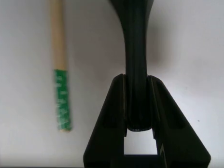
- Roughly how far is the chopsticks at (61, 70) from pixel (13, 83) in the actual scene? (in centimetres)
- approx 6.1 cm
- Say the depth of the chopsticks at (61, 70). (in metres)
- Roughly 0.188 m from the viewpoint.
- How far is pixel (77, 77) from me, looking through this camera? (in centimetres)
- Somewhere near 19.1 cm.
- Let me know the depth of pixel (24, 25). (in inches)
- Roughly 7.1 in.
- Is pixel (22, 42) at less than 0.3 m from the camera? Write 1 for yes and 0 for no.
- 1
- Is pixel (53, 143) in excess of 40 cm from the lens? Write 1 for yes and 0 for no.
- 0
